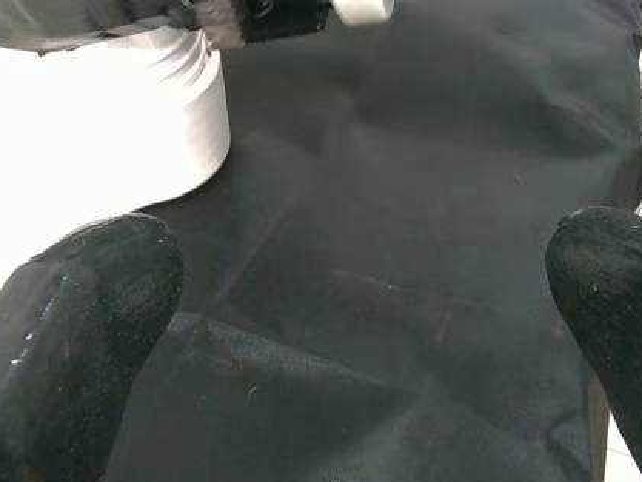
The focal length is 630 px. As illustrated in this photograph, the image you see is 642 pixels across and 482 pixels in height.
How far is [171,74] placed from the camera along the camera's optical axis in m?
0.159

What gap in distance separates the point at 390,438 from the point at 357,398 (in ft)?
0.040

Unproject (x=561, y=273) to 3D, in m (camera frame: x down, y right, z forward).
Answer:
(0.005, 0.036, 0.096)

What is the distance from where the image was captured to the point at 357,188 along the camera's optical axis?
0.642 ft

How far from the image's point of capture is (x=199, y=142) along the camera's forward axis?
0.180m

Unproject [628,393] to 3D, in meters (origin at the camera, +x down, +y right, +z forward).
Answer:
(0.019, 0.039, 0.081)

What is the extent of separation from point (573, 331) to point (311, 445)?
0.069 m

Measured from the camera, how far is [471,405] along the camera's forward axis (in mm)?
147

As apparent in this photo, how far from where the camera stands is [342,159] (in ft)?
0.667

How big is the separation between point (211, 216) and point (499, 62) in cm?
12.3

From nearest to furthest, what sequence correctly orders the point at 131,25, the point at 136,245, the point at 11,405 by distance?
the point at 11,405
the point at 136,245
the point at 131,25

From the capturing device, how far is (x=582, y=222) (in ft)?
0.305

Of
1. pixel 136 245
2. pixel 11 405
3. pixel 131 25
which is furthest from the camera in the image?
pixel 131 25

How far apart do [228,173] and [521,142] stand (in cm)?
9.6

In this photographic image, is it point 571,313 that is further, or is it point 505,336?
point 505,336

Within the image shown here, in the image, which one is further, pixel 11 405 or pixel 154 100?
pixel 154 100

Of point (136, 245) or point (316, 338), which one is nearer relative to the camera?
point (136, 245)

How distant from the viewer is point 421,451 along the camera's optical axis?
141 mm

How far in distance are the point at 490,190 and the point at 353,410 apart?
0.271 ft

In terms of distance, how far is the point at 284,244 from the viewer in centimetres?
18.2

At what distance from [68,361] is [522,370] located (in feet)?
0.380

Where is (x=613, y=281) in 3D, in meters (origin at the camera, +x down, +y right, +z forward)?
(0.005, 0.038, 0.082)

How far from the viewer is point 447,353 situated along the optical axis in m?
0.157
